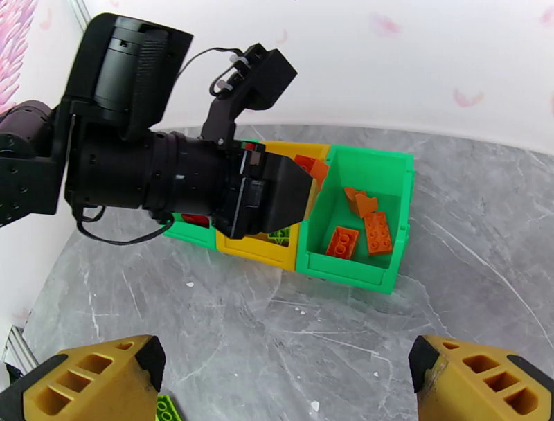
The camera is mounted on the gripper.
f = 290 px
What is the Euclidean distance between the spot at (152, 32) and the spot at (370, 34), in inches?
As the crow flies, the spot at (152, 32) to the spot at (370, 34) is 17.3 inches.
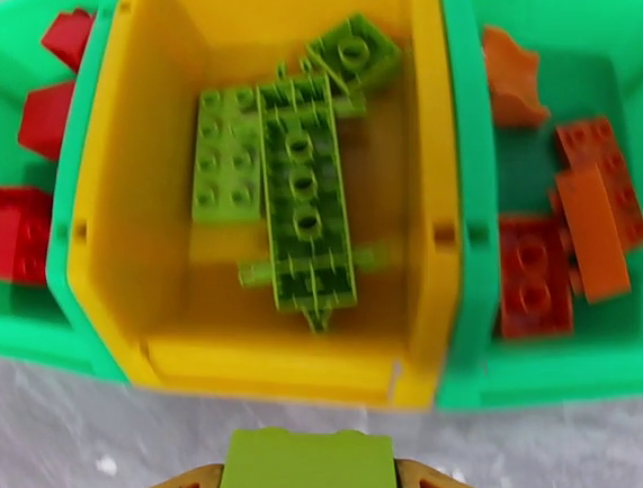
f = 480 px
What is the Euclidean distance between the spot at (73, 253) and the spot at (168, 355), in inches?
As the crow flies, the spot at (73, 253) to the spot at (168, 355) is 2.1 inches.
